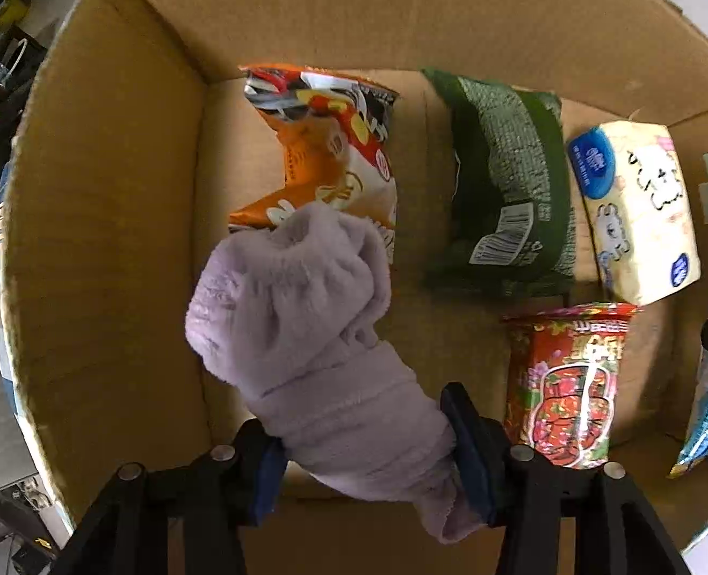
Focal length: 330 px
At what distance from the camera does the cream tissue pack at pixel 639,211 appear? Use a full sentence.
The cream tissue pack at pixel 639,211 lies at roughly 0.107 m from the camera.
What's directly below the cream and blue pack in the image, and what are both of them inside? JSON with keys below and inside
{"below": "red package", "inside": "cardboard box"}
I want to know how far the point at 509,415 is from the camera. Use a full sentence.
Along the camera's viewing axis, the point at 509,415 is 0.148 m out.
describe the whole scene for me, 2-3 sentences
A two-fingered black gripper is reaching into an open cardboard box, with its fingers on either side of a fluffy lilac bundle of fabric. Around it in the box are several small packages, including an orange one, a dark green one, a cream and blue one and a red one. Some clutter is visible outside the box on the left.
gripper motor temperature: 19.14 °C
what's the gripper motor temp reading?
19.14 °C
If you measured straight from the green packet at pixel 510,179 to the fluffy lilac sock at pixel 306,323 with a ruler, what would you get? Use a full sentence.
A straight line from the green packet at pixel 510,179 to the fluffy lilac sock at pixel 306,323 would be 0.090 m long.
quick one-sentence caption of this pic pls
A robot-style gripper straddles a soft purple cloth item in a cardboard box with several colorful packages.
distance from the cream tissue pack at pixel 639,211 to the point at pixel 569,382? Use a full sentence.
distance from the cream tissue pack at pixel 639,211 to the point at pixel 569,382 is roughly 0.089 m
